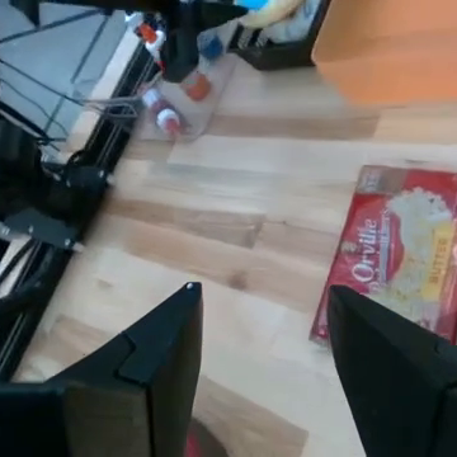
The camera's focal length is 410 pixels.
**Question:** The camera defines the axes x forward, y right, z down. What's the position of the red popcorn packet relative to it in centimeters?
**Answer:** (32.0, 14.0, 2.0)

